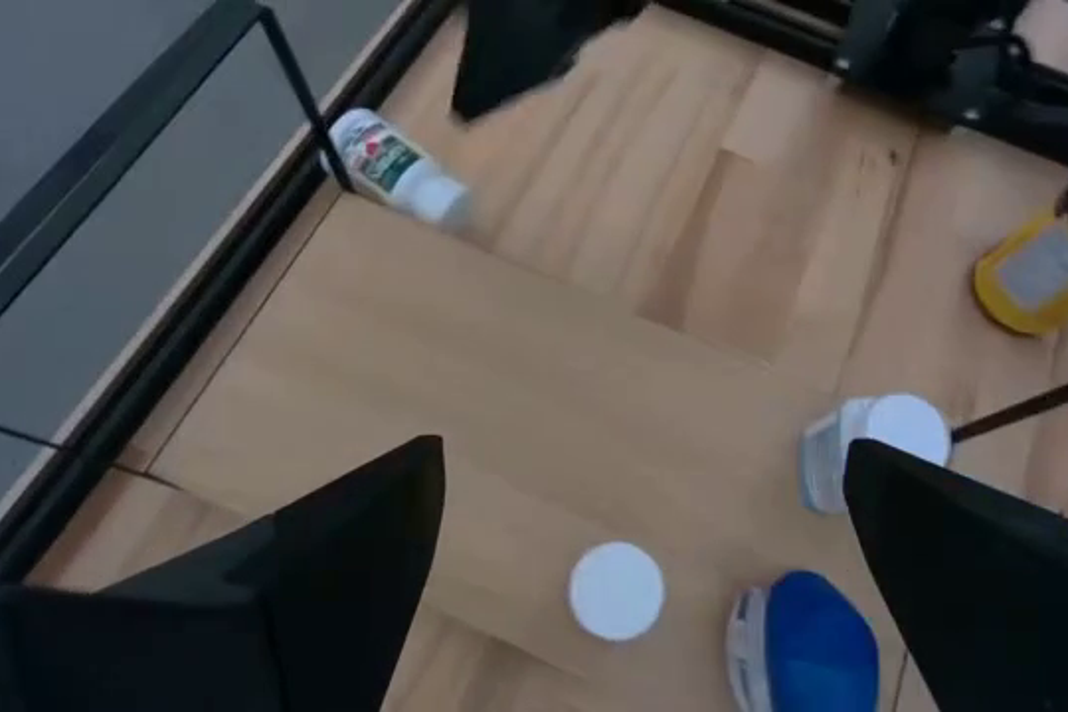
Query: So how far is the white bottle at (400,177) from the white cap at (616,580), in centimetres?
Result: 28.8 cm.
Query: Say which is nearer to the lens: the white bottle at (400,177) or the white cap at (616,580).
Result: The white cap.
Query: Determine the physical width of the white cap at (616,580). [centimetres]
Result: 3.8 cm.
